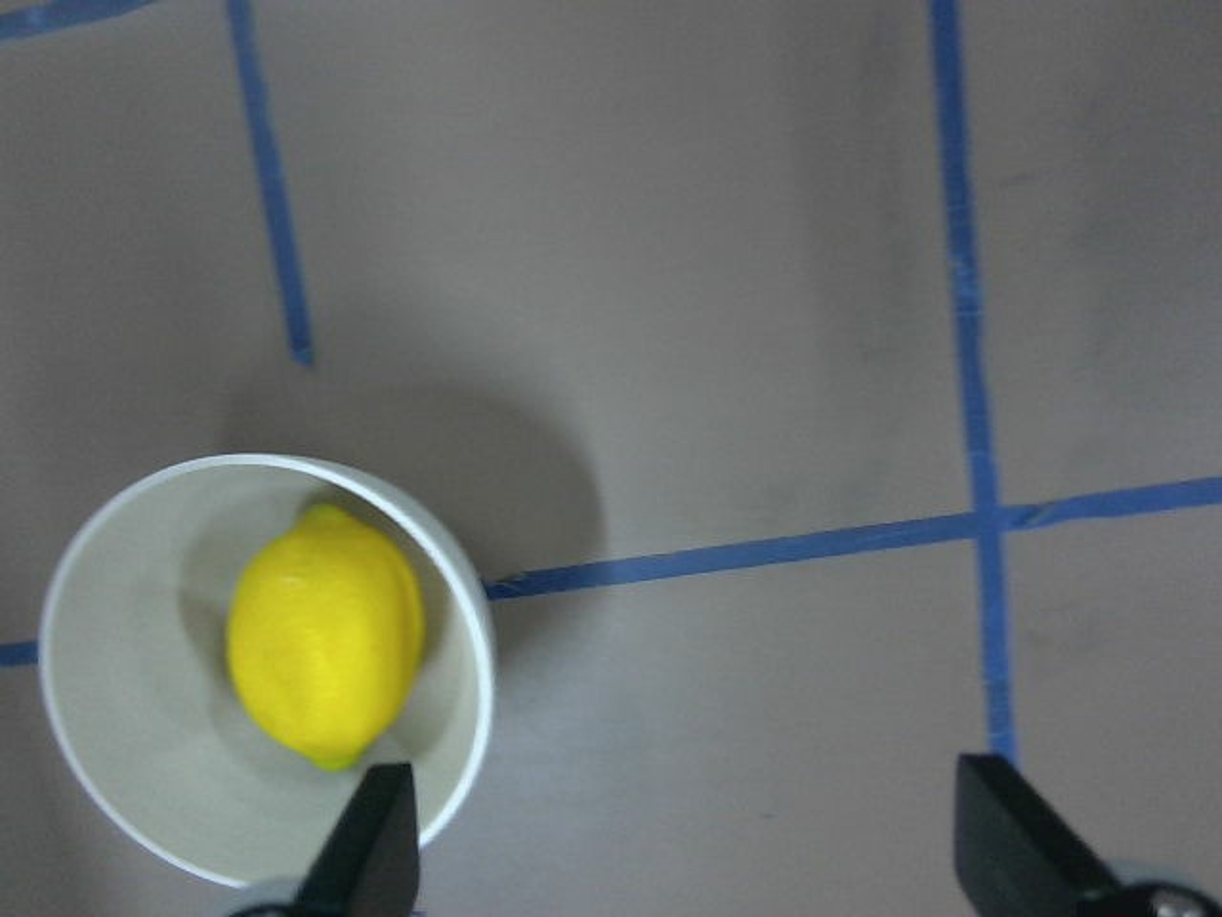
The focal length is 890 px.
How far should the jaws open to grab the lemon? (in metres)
0.075
